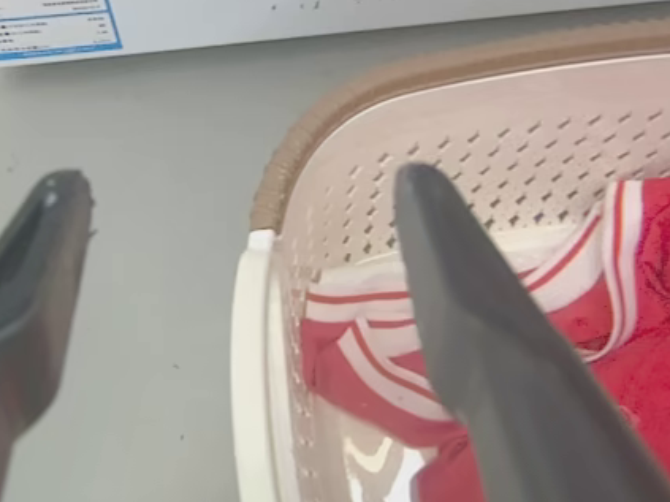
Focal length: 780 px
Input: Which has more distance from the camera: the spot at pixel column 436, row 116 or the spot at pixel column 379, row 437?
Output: The spot at pixel column 379, row 437.
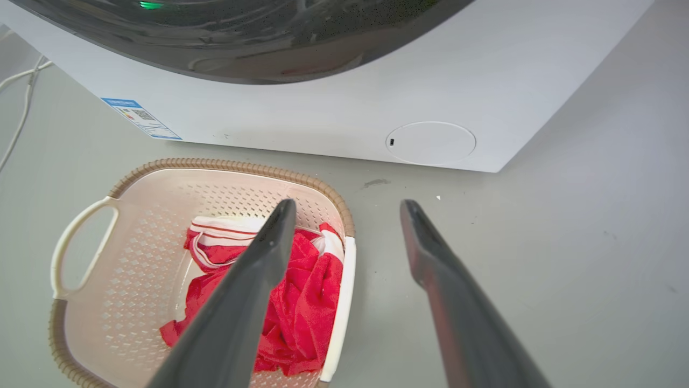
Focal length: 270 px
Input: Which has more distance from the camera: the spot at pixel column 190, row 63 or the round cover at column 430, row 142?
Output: The round cover at column 430, row 142.
